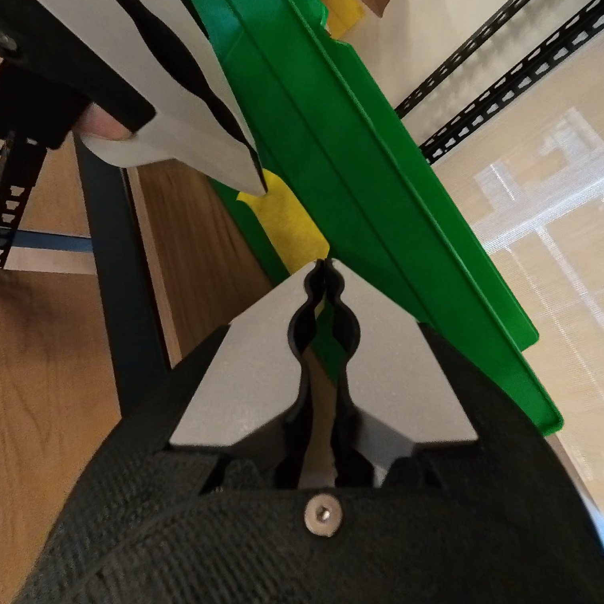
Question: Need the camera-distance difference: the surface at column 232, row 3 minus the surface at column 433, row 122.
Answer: -48.7 cm.

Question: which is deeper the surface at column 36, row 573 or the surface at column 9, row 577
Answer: Farther: the surface at column 9, row 577

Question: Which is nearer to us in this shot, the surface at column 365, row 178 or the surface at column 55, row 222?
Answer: It looks like the surface at column 365, row 178 is nearer.

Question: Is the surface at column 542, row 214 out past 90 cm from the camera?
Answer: no

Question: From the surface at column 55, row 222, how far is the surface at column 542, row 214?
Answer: About 91.5 cm.

